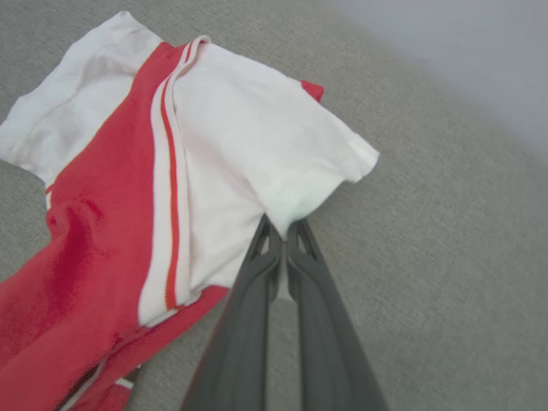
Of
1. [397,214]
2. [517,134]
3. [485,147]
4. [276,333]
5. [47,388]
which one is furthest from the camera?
[517,134]

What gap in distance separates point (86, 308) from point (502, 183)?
1.013ft

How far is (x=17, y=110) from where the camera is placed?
17.0 centimetres

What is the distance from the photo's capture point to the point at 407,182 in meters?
0.21

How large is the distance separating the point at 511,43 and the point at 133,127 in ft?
1.38

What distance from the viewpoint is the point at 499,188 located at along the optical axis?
0.740 feet

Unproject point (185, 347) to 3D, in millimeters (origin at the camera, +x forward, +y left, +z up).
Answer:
(153, 48, -78)

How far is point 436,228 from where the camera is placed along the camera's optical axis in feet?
0.66

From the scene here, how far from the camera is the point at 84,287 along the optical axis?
141mm

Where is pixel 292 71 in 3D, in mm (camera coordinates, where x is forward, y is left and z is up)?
(223, -15, 109)

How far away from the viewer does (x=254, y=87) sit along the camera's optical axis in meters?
0.15

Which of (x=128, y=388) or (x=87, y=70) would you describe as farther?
(x=87, y=70)

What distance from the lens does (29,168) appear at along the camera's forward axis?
166 millimetres

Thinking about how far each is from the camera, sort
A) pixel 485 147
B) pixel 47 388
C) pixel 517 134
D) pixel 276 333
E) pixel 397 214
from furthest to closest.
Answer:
pixel 517 134 > pixel 485 147 > pixel 397 214 > pixel 276 333 > pixel 47 388

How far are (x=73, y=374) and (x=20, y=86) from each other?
0.597ft

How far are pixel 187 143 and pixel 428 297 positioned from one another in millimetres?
181

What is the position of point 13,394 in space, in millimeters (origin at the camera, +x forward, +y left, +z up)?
(119, 115, -84)

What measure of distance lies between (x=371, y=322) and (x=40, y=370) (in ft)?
0.57

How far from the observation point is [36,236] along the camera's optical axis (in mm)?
157

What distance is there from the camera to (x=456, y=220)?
205 mm

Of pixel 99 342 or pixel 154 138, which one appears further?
pixel 154 138

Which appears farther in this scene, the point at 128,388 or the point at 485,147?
the point at 485,147

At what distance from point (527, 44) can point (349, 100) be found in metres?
0.27
